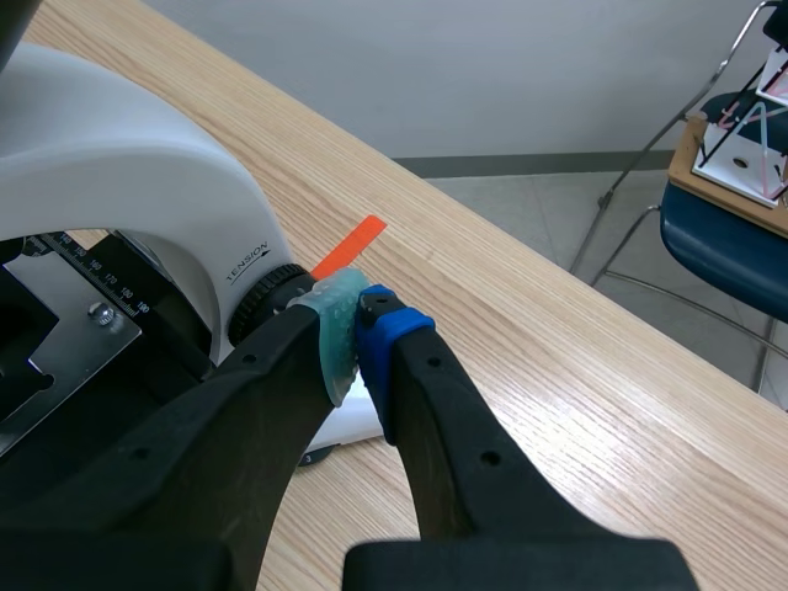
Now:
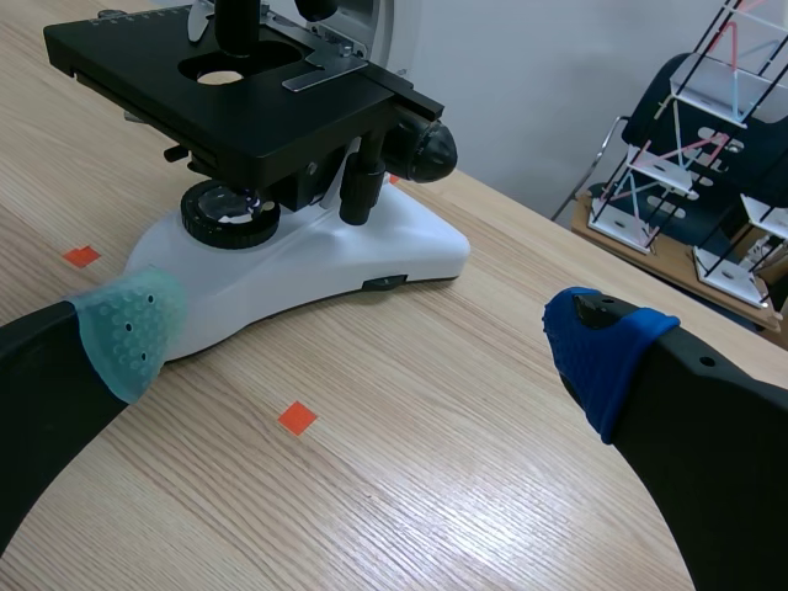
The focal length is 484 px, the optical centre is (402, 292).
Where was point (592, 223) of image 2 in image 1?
[699, 167]
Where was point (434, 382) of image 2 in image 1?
out of view
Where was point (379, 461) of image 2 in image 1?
out of view
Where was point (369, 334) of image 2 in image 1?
[289, 527]
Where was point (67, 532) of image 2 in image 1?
out of view
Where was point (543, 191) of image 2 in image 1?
[645, 105]
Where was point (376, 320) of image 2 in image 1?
[300, 504]
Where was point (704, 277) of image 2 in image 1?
out of view
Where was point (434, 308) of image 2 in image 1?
[381, 474]
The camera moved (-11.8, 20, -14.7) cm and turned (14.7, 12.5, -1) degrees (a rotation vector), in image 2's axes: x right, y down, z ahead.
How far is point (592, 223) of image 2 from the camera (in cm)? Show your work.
Match in image 1: (699, 167)
Lens distortion: small
With the camera's turn undone = (699, 167) rotated by (-14.7, -12.5, 1) degrees = (563, 304)
Parallax in y = 304 − 223 = 81 px
Pixels from centre = 304 − 292 = 12 px
Depth = (focal length × move down − pixels from centre × move ahead) / parallax = (484 × 20 − 12 × (-14.7)) / 81 = (9680 − (-176.4)) / 81 = 9856.4 / 81 = 121.7 cm
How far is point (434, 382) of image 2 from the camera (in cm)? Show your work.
Match in image 1: out of view, so can't triangulate
Depth by eye ≈ 38.3 cm
